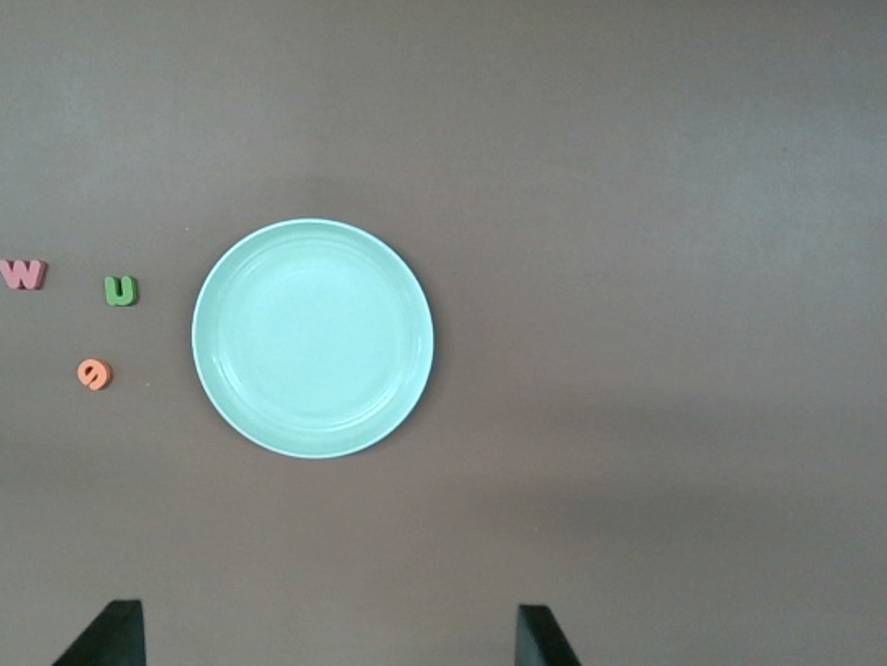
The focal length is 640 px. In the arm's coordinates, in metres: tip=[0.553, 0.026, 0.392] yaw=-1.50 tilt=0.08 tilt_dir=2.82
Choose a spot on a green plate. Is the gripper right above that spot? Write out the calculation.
Green plate: at (312, 340)
Spot straight below the gripper: (375, 370)
Error right in the picture ≈ -0.053 m
Error up in the picture ≈ 0.026 m
Picture right, in the arm's axes = (cos(yaw), sin(yaw)) = (cos(-1.50), sin(-1.50)) = (0.071, -0.997)
Picture up, in the arm's axes = (-sin(yaw), cos(yaw)) = (0.997, 0.071)
Move = error right · picture right + error up · picture up = -0.053 · (0.071, -0.997) + 0.026 · (0.997, 0.071) = (0.022, 0.055) m
Goal = tip + move = (0.553, 0.026) + (0.022, 0.055) = (0.575, 0.081) m
Length of the move = √(0.022² + 0.055²) = 0.059 m
Lined up (within 0.02 m)? 0.059 ≥ 0.02, so no
